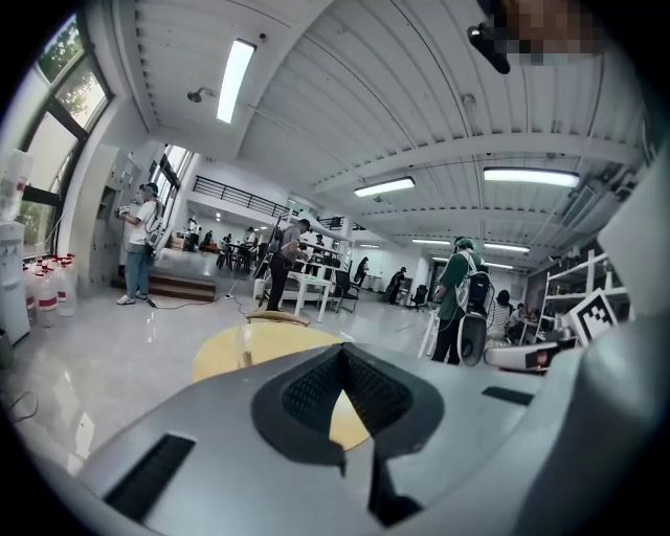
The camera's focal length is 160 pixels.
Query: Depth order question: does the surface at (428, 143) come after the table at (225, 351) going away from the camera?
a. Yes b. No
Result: a.
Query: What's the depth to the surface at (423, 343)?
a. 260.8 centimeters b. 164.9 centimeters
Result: b.
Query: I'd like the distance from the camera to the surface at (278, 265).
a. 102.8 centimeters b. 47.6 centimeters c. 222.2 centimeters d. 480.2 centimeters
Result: c.
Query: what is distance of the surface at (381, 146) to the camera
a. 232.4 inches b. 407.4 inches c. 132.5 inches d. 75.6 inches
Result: d.
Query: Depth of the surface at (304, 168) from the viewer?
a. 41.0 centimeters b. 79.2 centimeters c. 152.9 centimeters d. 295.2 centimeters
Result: d.
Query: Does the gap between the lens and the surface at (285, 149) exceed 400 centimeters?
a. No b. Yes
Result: a.
